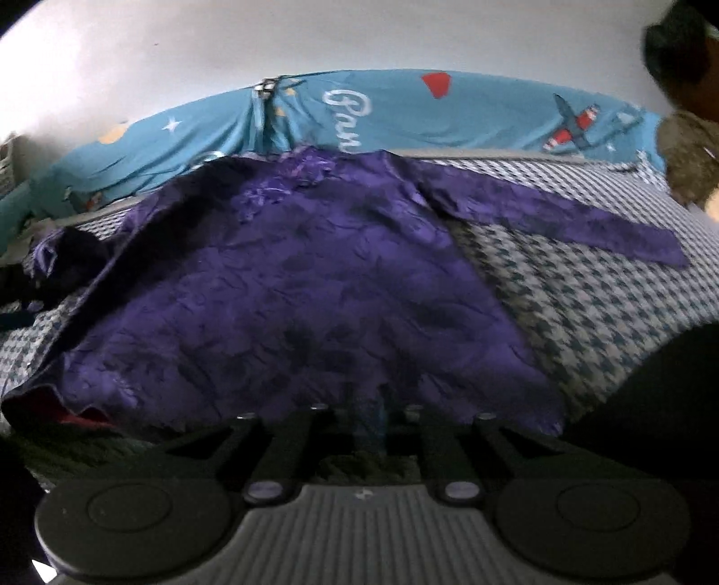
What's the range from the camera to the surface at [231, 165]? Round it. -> about 51 cm
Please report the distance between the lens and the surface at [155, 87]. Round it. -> about 52 cm
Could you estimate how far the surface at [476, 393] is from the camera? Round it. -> about 20 cm
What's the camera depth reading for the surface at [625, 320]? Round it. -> about 24 cm
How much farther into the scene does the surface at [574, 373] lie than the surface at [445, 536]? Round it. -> about 16 cm
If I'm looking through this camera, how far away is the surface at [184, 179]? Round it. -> about 44 cm
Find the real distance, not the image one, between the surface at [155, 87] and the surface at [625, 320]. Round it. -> about 92 cm
